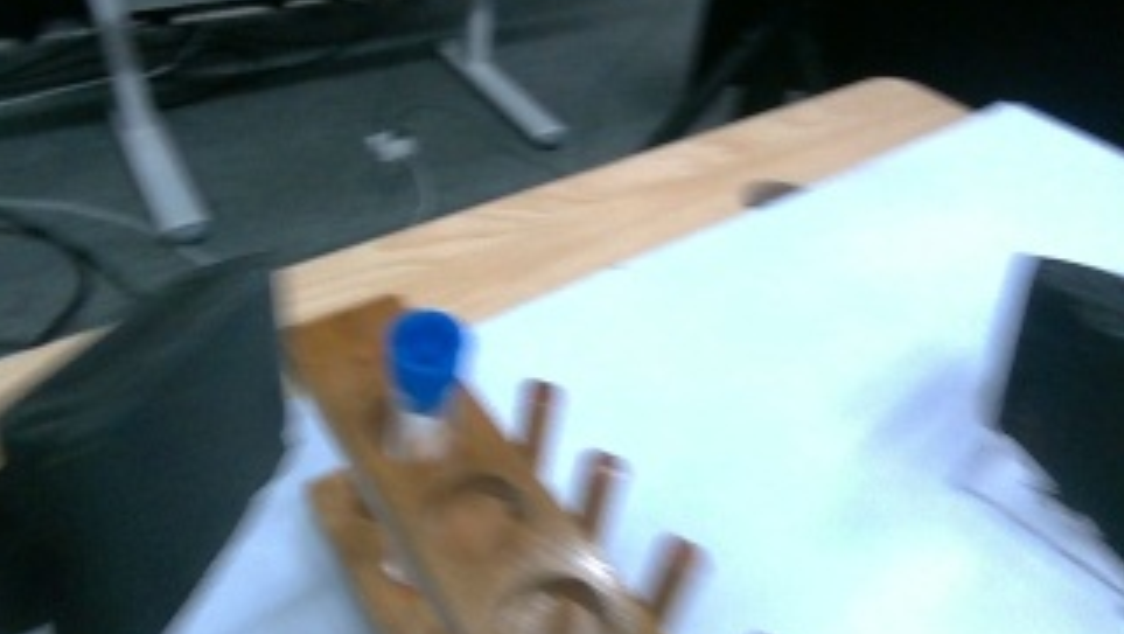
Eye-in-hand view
* **the blue cap real width:** 1.3 cm.
* **the blue cap measured length:** 2.0 cm.
* **the blue cap z distance from camera:** 15.9 cm.
